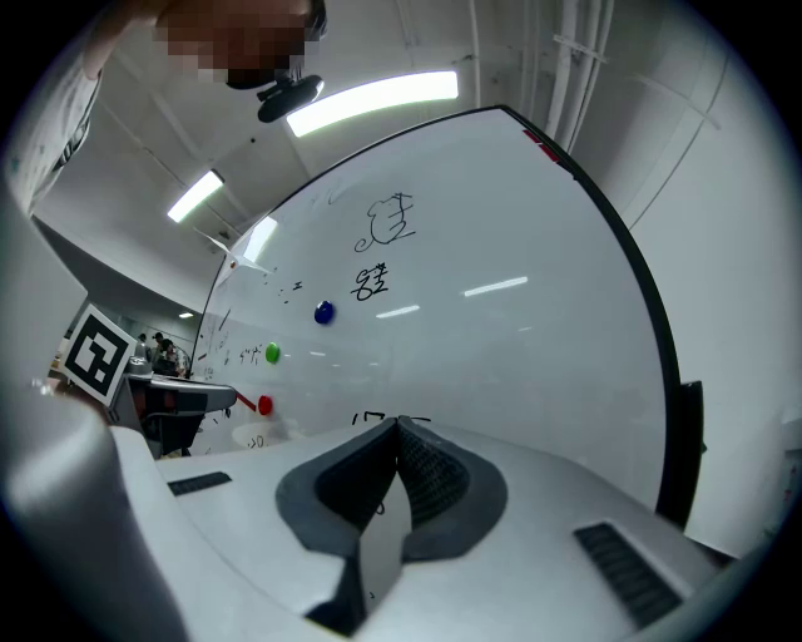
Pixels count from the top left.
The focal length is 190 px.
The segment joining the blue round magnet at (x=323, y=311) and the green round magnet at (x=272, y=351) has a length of 4.5 inches.
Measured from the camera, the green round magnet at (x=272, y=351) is 9.7 inches away.
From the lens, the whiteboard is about 7.0 inches away.
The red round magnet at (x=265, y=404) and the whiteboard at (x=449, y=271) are 11.7 inches apart.
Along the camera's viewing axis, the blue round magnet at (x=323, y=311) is 8.7 inches out.
